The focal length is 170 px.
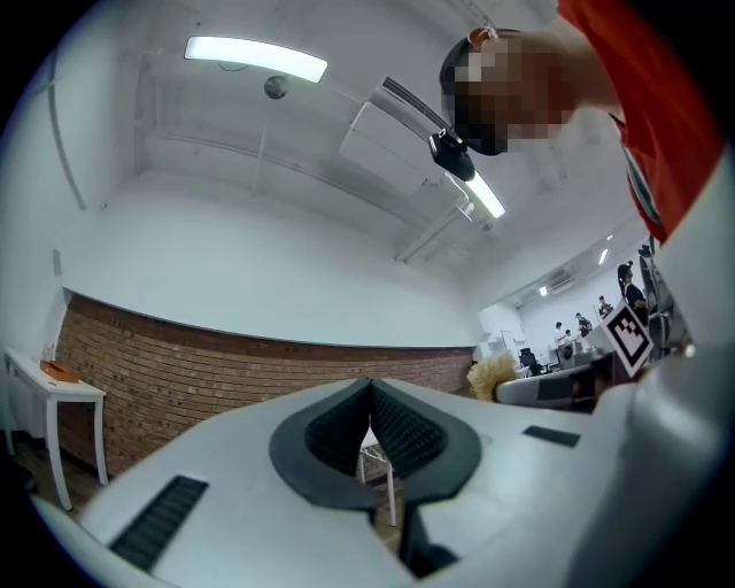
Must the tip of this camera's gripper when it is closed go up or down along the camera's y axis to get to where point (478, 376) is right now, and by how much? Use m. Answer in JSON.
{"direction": "down", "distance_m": 0.029}

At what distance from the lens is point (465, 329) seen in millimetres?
3097

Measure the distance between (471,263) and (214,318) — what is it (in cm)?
442.6

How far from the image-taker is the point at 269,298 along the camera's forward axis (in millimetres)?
1408

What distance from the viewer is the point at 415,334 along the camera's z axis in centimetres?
222.8

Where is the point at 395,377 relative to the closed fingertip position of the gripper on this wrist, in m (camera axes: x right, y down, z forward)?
(0.311, 0.931, 1.819)

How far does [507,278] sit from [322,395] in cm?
396.9

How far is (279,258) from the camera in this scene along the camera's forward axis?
1625mm

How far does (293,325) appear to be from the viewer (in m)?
1.430

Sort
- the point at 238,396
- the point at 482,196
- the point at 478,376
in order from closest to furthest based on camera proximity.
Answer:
the point at 478,376 → the point at 238,396 → the point at 482,196

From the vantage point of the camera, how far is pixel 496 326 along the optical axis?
3712 millimetres

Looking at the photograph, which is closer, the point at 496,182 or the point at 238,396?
the point at 238,396

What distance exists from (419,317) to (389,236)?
143.2 cm

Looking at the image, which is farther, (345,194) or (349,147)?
(345,194)

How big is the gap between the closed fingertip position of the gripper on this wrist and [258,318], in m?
1.494

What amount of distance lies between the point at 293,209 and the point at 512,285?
3946mm

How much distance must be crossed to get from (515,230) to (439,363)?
3099mm

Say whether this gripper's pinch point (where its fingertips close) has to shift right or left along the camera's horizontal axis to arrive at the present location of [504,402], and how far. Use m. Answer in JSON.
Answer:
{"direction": "right", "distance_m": 0.119}

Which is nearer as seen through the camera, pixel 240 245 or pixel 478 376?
pixel 478 376

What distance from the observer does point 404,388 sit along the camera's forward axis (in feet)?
0.315

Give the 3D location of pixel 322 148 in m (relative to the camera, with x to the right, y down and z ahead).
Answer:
(-0.553, -1.737, 1.670)

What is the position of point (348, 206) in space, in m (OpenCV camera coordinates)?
(-0.282, -1.238, 2.266)

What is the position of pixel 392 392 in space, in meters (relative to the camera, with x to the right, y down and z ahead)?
(0.014, 0.057, 0.092)

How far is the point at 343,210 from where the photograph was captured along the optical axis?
91.13 inches

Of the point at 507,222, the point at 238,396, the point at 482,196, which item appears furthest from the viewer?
the point at 507,222

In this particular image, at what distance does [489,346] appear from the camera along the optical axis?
10.493 ft

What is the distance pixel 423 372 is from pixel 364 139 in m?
2.742
